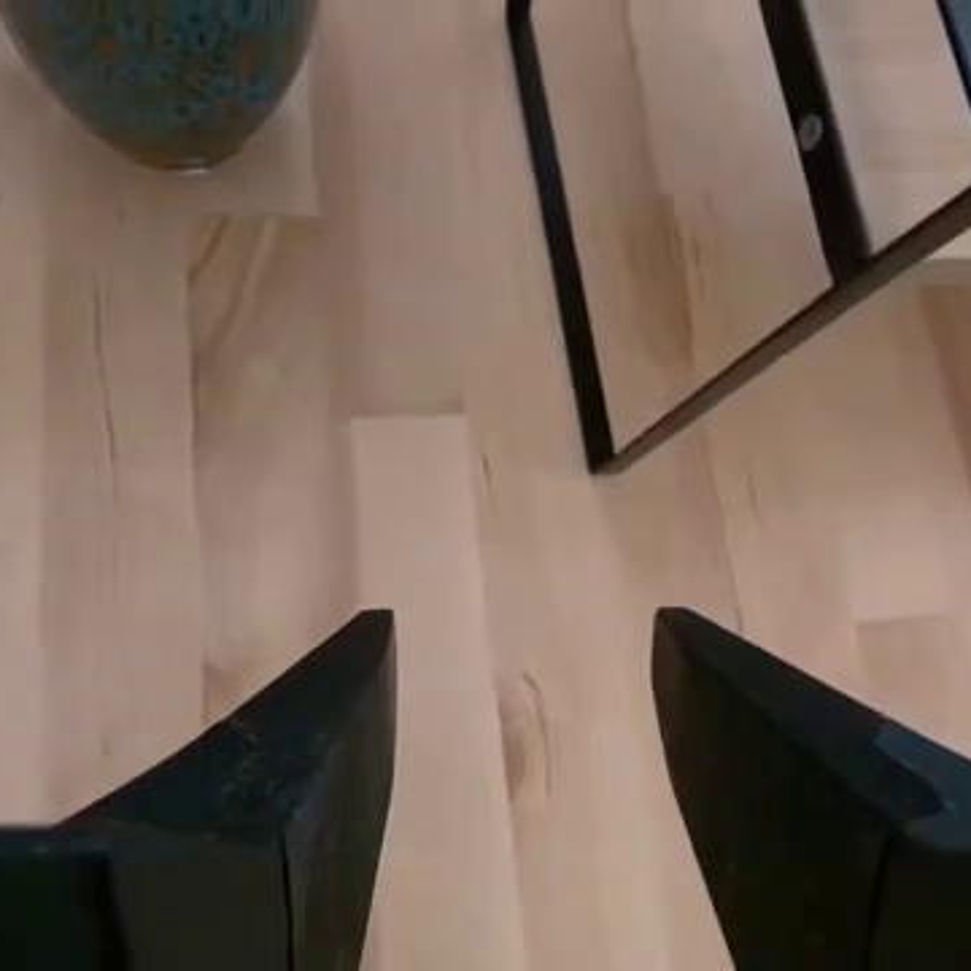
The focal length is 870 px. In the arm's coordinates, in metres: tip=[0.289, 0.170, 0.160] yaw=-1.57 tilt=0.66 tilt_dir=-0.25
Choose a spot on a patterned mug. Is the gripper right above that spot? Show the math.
Patterned mug: pixel (168, 71)
Spot straight below the gripper: (381, 698)
Error right in the picture ≈ -0.070 m
Error up in the picture ≈ 0.163 m
Picture right, in the arm's axes = (cos(yaw), sin(yaw)) = (cos(-1.57), sin(-1.57)) = (0.001, -1.000)
Picture up, in the arm's axes = (-sin(yaw), cos(yaw)) = (1.000, 0.001)
Move = error right × picture right + error up × picture up = -0.070 × (0.001, -1.000) + 0.163 × (1.000, 0.001) = (0.163, 0.070) m
New position = tip + move = (0.289, 0.170) + (0.163, 0.070) = (0.452, 0.240) m
Length of the move = √(0.163² + 0.070²) = 0.177 m
Lined up (within 0.02 m)? 0.177 ≥ 0.02, so no
